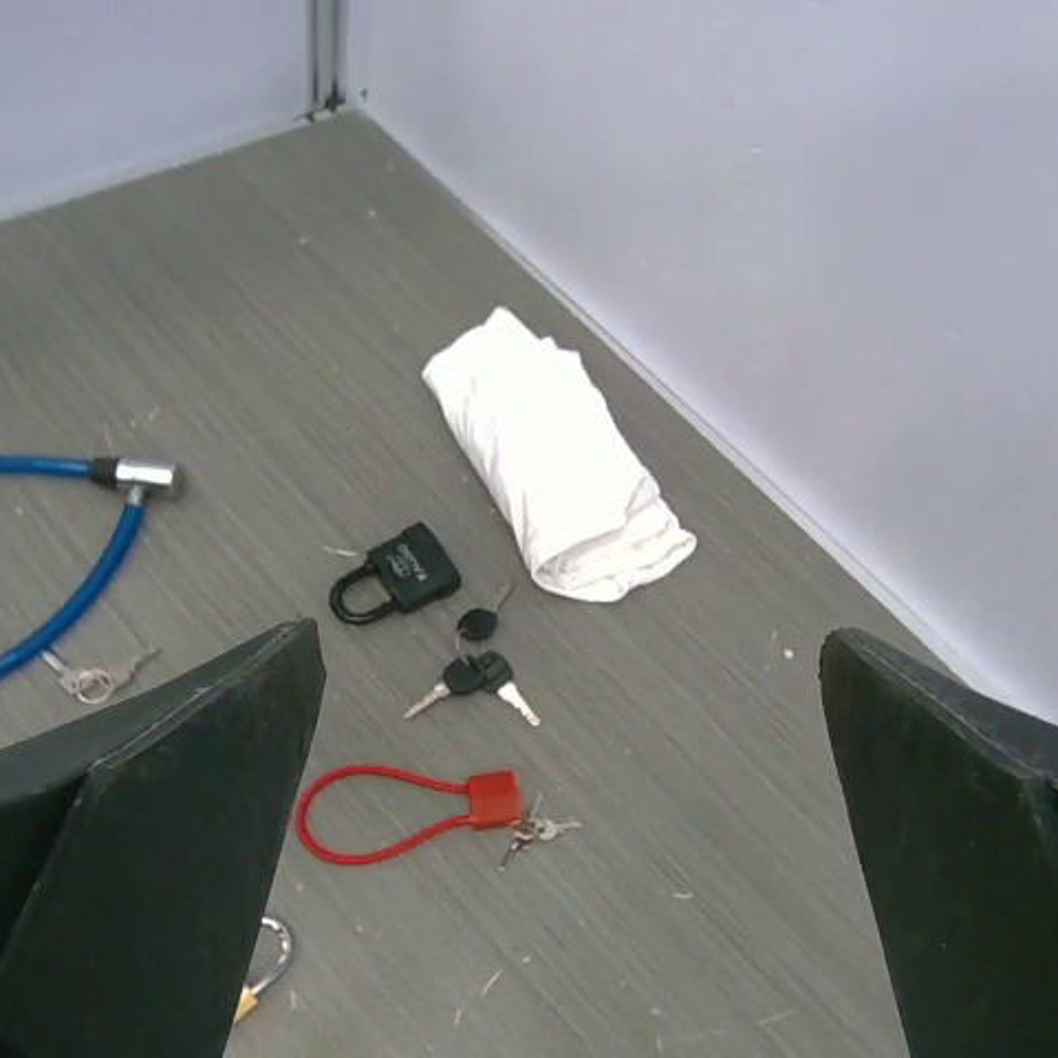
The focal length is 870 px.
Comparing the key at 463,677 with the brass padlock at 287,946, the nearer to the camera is the brass padlock.
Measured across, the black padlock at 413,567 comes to 5.0 cm.
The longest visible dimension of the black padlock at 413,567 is 9.0 cm.
